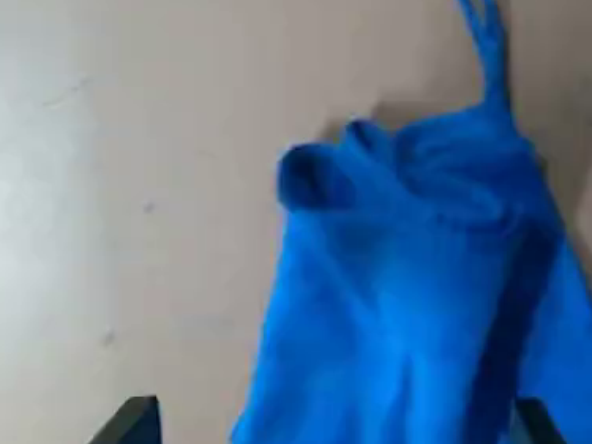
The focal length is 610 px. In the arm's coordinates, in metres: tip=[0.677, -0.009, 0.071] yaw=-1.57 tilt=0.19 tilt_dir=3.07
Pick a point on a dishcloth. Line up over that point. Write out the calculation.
Dishcloth: pixel (417, 331)
Where the gripper would land: (349, 307)
Offset right in the picture ≈ 0.022 m
Offset up in the picture ≈ -0.005 m
Picture right, in the arm's axes = (cos(yaw), sin(yaw)) = (cos(-1.57), sin(-1.57)) = (0.001, -1.000)
Picture up, in the arm's axes = (-sin(yaw), cos(yaw)) = (1.000, 0.001)
Move = offset right * picture right + offset up * picture up = 0.022 * (0.001, -1.000) + (-0.005) * (1.000, 0.001) = (-0.005, -0.022) m
Goal = tip + move = (0.677, -0.009) + (-0.005, -0.022) = (0.672, -0.031) m
Distance to move = sqrt((-0.005)^2 + (-0.022)^2) = 0.023 m
Lined up before moving (within 0.02 m)? 0.023 >= 0.02, so no
